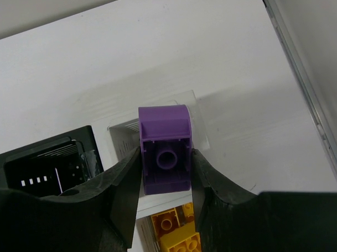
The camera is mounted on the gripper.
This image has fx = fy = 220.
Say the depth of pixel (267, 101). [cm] ~33.6 cm.
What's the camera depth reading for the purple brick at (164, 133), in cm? ~13.7 cm.
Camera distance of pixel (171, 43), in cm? ~35.6 cm.
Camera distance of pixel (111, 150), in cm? ~21.2 cm.
